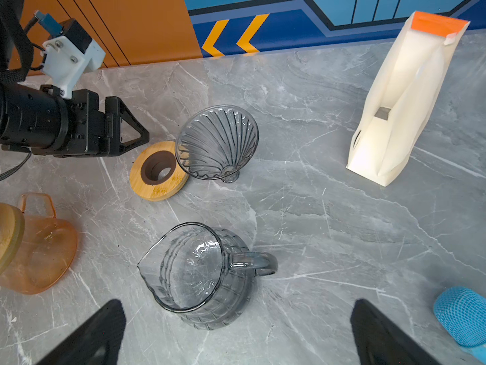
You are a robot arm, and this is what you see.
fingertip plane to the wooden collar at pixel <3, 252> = 0.133 meters
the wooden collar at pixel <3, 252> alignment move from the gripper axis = left: 0.264 meters; down: 0.092 meters
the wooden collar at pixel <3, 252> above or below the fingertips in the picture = above
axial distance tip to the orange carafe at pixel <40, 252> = 0.213 meters
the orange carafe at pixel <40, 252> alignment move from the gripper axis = left: 0.317 meters; down: 0.167 meters
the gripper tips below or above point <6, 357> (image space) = above
